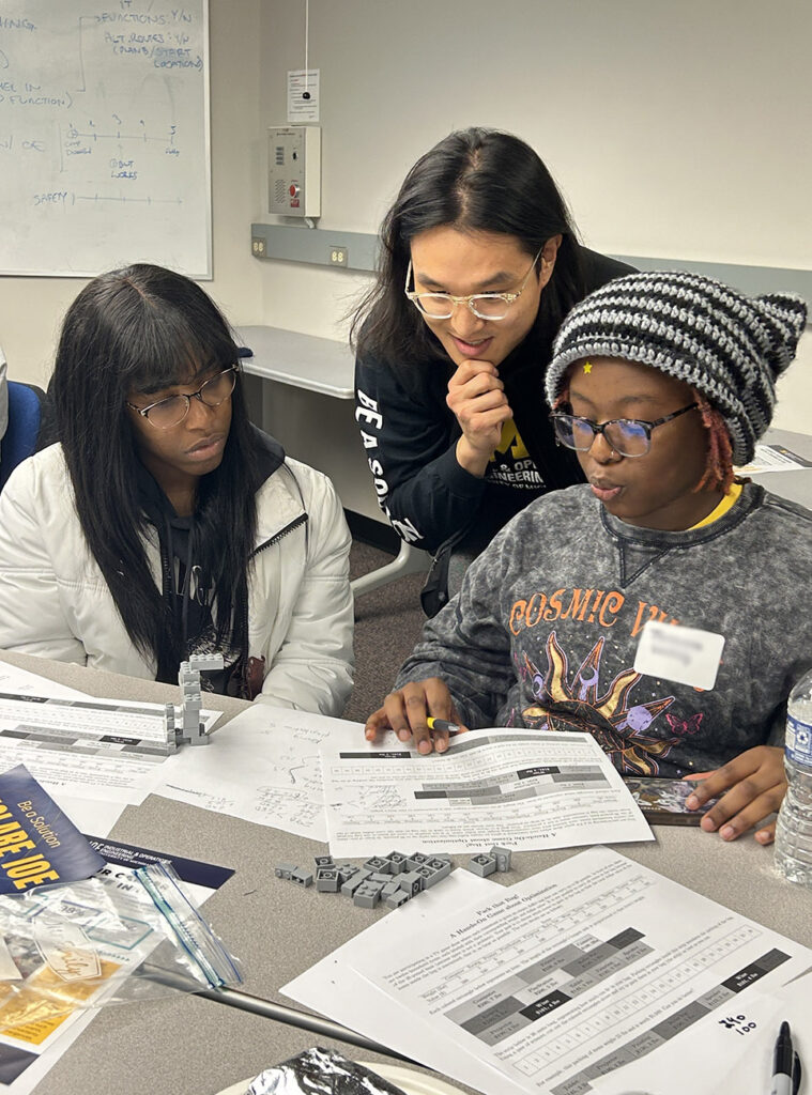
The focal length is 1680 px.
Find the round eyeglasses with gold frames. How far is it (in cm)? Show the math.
Pixel: (471, 301)
Edge pixels: (412, 303), (521, 294)
Size in pixels = √((521 - 412)² + (303 - 294)²) = 109 px
Physical size ≈ 11.9 cm
Distance from the camera = focal length × physical size / size in pixels = 1680 × 11.9 / 109 = 183.4 cm
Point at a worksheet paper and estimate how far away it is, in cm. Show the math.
Pixel: (476, 795)
Edge pixels: (324, 795), (630, 795)
Size in pixels = 630 - 324 = 306 px
Physical size ≈ 27.0 cm
Distance from the camera = focal length × physical size / size in pixels = 1680 × 27.0 / 306 = 148.2 cm
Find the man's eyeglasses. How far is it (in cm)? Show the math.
Pixel: (612, 431)
Edge pixels: (555, 434), (698, 405)
Size in pixels = √((698 - 555)² + (434 - 405)²) = 146 px
Physical size ≈ 13.6 cm
Distance from the camera = focal length × physical size / size in pixels = 1680 × 13.6 / 146 = 156.5 cm
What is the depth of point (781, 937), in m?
1.317
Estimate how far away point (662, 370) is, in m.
1.548
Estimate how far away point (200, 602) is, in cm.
194.3
